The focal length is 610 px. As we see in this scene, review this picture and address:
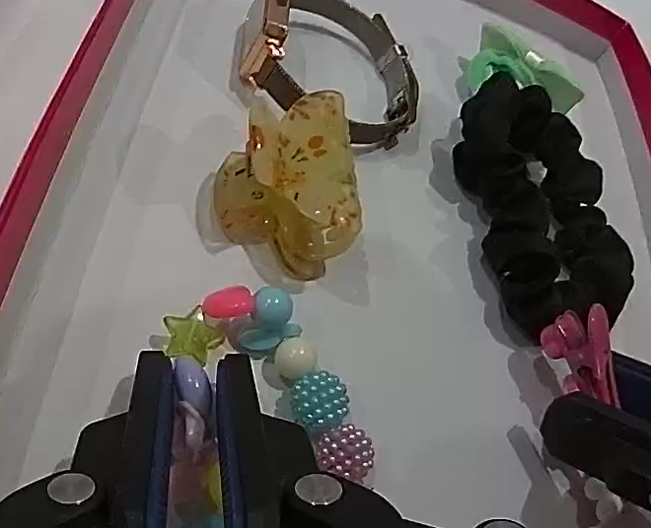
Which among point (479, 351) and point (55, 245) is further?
point (479, 351)

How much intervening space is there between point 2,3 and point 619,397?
0.690 feet

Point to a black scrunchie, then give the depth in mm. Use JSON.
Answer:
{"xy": [538, 200], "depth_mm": 176}

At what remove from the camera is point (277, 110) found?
0.578 ft

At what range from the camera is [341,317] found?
15.4 centimetres

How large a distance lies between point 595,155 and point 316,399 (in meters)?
0.165

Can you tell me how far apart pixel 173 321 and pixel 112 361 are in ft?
0.054

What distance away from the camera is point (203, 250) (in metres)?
0.147

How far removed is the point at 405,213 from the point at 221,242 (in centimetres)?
5.8

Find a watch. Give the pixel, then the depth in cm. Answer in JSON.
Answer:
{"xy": [321, 52], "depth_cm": 19.6}

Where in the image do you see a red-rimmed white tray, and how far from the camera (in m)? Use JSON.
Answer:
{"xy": [64, 121], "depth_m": 0.127}

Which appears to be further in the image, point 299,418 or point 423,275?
point 423,275

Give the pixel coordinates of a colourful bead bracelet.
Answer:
(301, 387)

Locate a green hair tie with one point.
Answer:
(518,62)

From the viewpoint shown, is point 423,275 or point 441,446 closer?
point 441,446

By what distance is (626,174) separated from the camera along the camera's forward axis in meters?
0.233

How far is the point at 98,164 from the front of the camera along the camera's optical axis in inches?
5.67

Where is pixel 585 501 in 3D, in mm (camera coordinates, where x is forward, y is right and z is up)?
(154, 77, -67)

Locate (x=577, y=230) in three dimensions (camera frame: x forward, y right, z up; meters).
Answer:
(0.183, 0.081, 0.009)

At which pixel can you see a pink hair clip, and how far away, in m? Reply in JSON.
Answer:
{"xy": [577, 348], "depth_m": 0.154}

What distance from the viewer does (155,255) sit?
0.462 ft

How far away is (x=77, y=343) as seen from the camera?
12.4 cm

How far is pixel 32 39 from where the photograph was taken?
15.2cm
